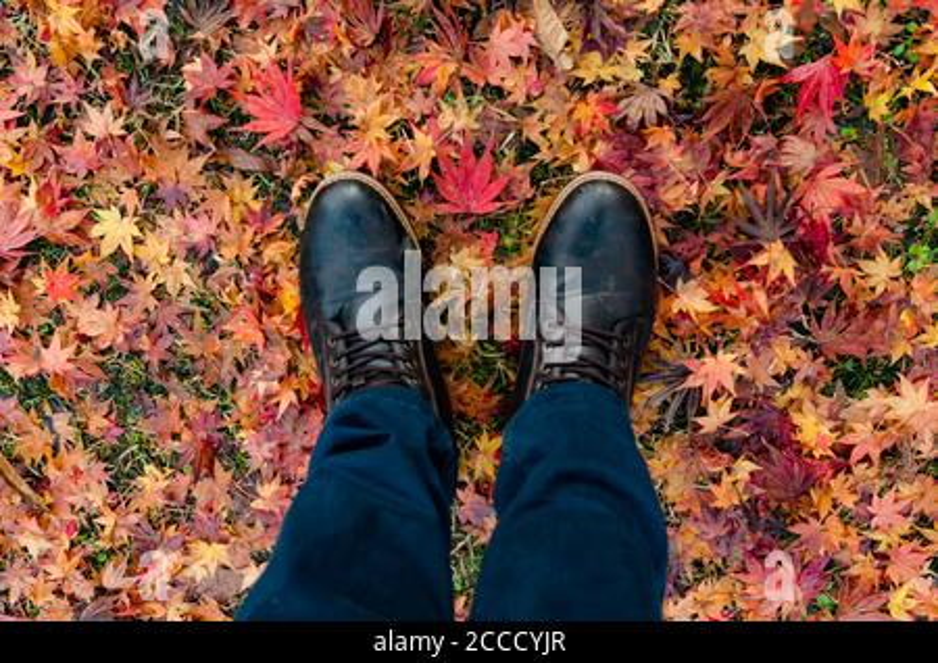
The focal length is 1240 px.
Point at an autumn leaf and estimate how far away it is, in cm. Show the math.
Position in the image: (274, 105)
Opposite edges: (272, 142), (276, 65)
Span in the image = sqrt((276 - 272)**2 + (142 - 65)**2) = 77 px
Real span ~ 6.4 cm
Depth = focal length * real span / span in the image = 1240 * 6.4 / 77 = 103.1 cm
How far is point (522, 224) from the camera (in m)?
1.045
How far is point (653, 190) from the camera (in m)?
1.017
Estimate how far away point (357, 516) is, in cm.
86.4
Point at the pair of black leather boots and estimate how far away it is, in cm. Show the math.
Position in the image: (563, 240)
Opposite edges: (301, 290), (655, 282)
Span in the image = sqrt((655 - 301)**2 + (290 - 282)**2) = 354 px
Real span ~ 29.7 cm
Depth = focal length * real span / span in the image = 1240 * 29.7 / 354 = 104.0 cm
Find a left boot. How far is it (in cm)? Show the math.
Position in the image: (338, 299)
Opposite edges: (334, 176), (380, 384)
Span in the image = sqrt((380 - 334)**2 + (384 - 176)**2) = 213 px
Real span ~ 18.0 cm
Depth = focal length * real span / span in the image = 1240 * 18.0 / 213 = 104.8 cm
